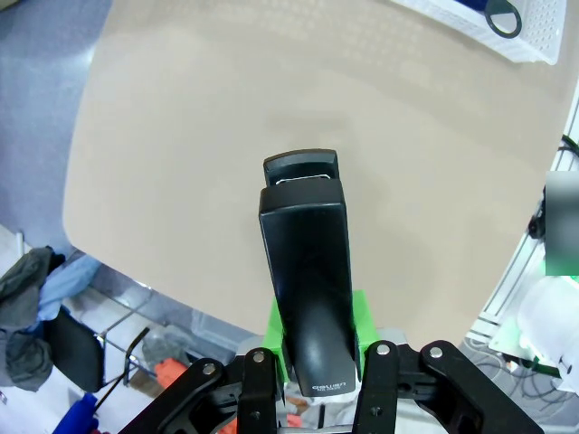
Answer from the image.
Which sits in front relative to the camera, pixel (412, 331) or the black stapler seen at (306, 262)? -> the black stapler seen at (306, 262)
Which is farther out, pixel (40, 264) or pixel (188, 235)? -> pixel (40, 264)
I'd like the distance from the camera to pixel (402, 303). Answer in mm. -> approximately 380 millimetres
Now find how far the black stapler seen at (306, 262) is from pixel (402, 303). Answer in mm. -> approximately 311 millimetres
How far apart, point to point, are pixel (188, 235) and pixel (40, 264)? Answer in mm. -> approximately 1311 millimetres
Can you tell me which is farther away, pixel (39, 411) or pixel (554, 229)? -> pixel (39, 411)
